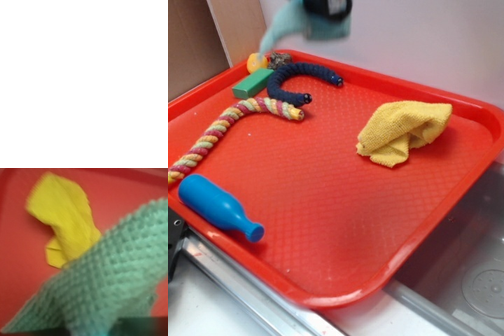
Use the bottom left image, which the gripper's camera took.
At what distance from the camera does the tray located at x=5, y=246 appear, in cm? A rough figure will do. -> From where the picture was taken, the tray located at x=5, y=246 is about 23 cm away.
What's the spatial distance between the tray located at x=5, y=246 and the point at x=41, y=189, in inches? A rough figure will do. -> From the tray located at x=5, y=246 to the point at x=41, y=189 it is 3 in.
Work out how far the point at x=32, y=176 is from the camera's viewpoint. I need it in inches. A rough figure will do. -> The range from the camera to the point at x=32, y=176 is 9 in.
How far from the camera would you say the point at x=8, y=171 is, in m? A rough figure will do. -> Measured from the camera, the point at x=8, y=171 is 0.22 m away.
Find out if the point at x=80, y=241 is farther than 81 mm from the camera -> yes
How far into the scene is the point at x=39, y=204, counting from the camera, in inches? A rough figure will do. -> The point at x=39, y=204 sits 7 in from the camera.
